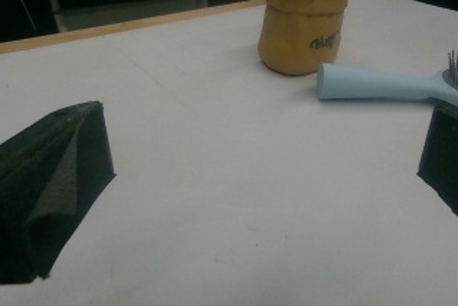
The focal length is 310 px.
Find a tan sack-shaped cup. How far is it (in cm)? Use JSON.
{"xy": [300, 38], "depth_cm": 28.3}
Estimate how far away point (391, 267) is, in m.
0.147
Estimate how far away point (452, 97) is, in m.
0.265
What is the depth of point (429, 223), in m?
0.169
